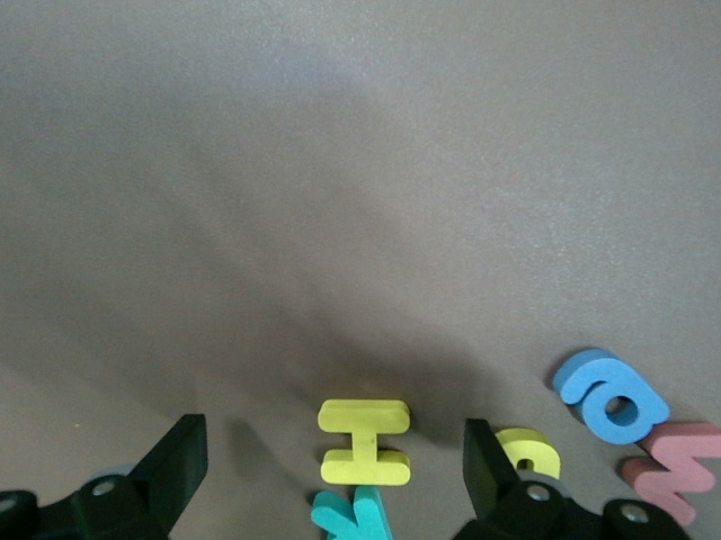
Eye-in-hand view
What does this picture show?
Colorful foam-like letters lie on a plain gray surface near the two black fingers of a gripper.

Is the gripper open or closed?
It is open.

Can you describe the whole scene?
A black two-fingered gripper reaches in from the bottom of the view over a plain gray surface. Chunky letter shapes in yellow, teal, blue and pink are gathered along the bottom and lower right, while the rest of the surface is bare apart from soft shadows.

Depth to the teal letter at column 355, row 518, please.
16.0 centimetres

